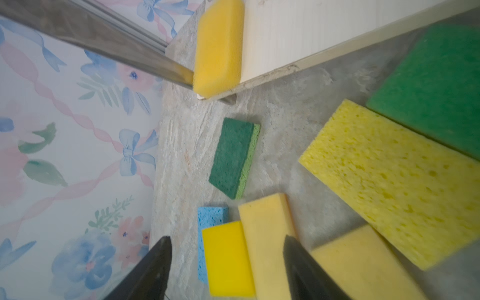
- Give me the depth of the blue sponge at (212, 216).
- approximately 0.300 meters
- Lateral offset direction of the blue sponge at (212, 216) relative to the TCP: left or right?
- left
- The bright yellow sponge at (229, 271): nearer than 0.07 meters to the end effector's fingertips? Write 1 for yes and 0 for no.
- 0
